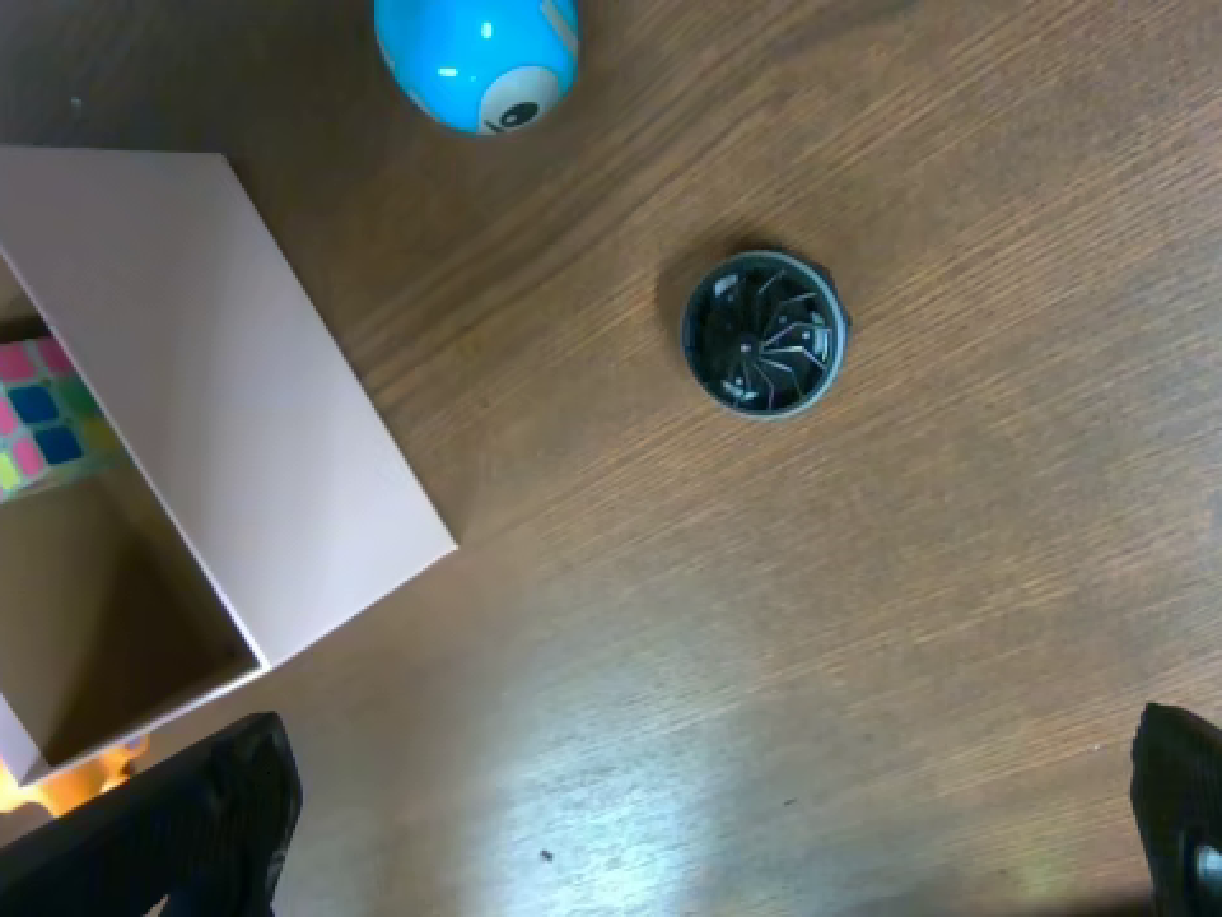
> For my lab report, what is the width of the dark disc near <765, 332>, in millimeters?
about 51 mm
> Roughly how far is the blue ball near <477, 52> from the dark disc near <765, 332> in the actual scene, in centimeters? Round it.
about 11 cm
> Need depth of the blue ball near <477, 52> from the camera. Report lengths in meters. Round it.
about 0.23 m
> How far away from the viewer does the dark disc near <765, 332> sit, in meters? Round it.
about 0.25 m
